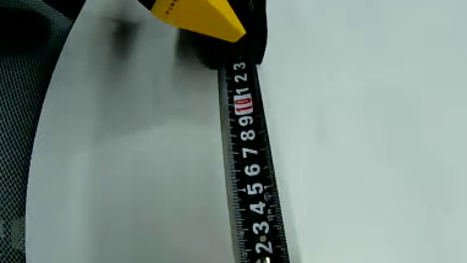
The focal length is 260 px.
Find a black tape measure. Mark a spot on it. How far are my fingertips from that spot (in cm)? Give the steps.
Where the fingertips would meet: pixel (279, 261), depth ~ 12.5 cm
Black tape measure: pixel (256, 208), depth ~ 11.6 cm
Ahead = object depth - fingertip depth = 11.6 - 12.5 = -0.9 cm
Right of the fingertips ~ -1.1 cm
Down from the fingertips ~ -3.2 cm
Total distance = sqrt(ahead**2 + right**2 + down**2) = sqrt((-0.9)**2 + (-1.1)**2 + (-3.2)**2) = 3.5 cm
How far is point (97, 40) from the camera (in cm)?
18.0
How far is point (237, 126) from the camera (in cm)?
13.1
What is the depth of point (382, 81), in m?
0.16
